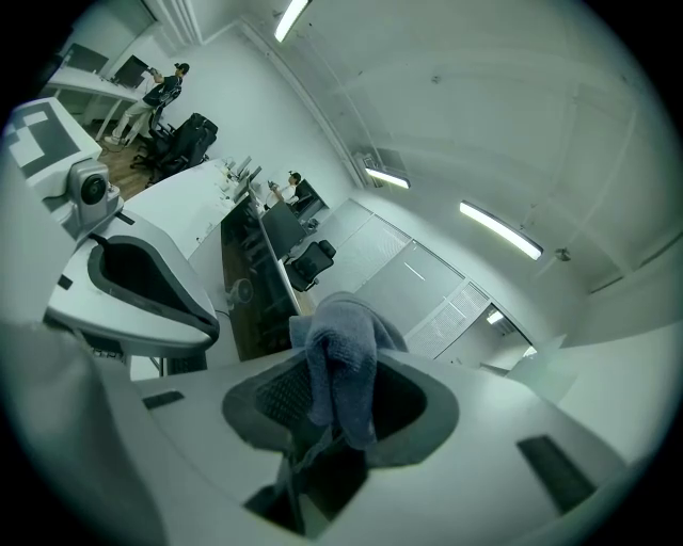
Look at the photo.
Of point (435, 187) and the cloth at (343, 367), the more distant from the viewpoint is point (435, 187).
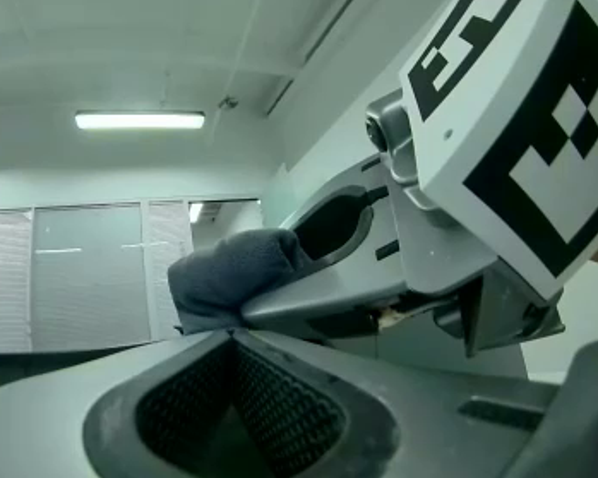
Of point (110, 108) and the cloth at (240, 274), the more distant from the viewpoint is point (110, 108).
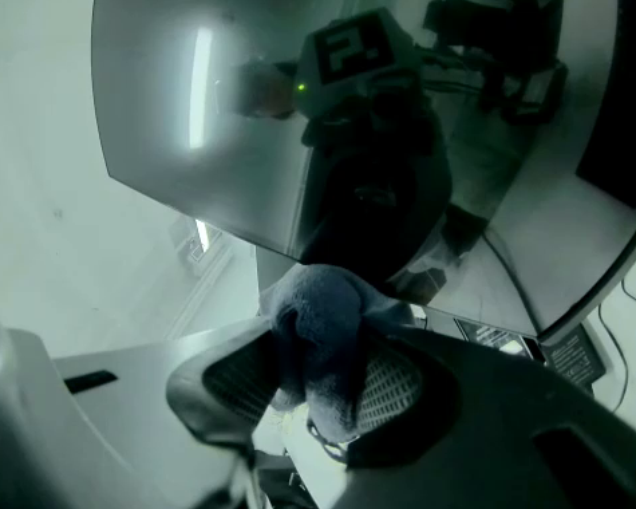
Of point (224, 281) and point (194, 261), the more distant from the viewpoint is point (224, 281).
